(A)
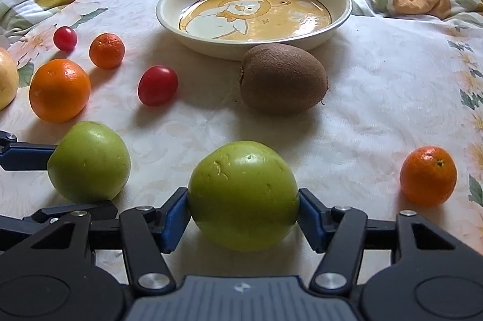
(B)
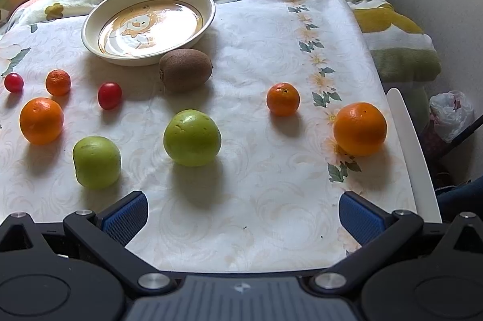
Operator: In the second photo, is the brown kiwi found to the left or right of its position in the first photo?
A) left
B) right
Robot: A)
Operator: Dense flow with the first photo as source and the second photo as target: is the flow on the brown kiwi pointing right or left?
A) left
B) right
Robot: A)
